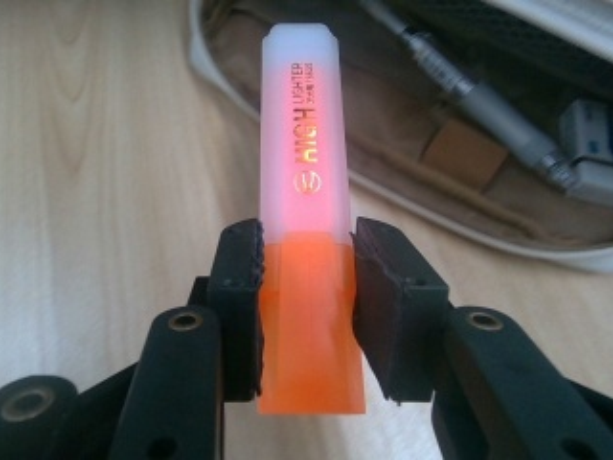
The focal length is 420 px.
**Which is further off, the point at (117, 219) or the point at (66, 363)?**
point at (117, 219)

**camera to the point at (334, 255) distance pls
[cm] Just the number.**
8.8

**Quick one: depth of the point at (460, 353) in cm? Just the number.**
6.4

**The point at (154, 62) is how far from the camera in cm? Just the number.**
19.6

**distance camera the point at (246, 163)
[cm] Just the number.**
17.3

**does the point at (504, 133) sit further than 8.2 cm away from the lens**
yes

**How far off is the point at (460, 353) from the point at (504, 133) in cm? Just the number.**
12.5

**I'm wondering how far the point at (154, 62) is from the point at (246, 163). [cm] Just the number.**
7.6

